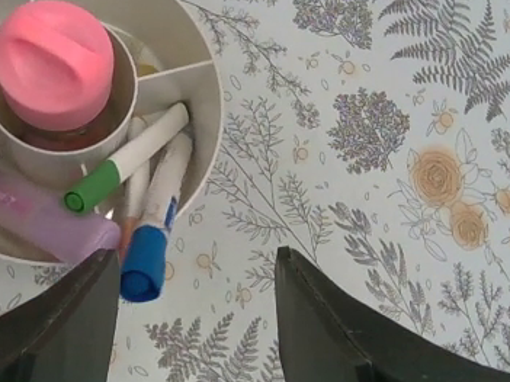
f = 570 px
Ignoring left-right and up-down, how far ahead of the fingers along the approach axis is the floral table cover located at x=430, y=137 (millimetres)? Roughly 203 mm.
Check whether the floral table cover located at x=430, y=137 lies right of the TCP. Yes.
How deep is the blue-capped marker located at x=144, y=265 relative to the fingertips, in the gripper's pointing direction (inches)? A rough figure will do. Roughly 1 in.
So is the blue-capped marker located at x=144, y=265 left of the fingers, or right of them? Left.
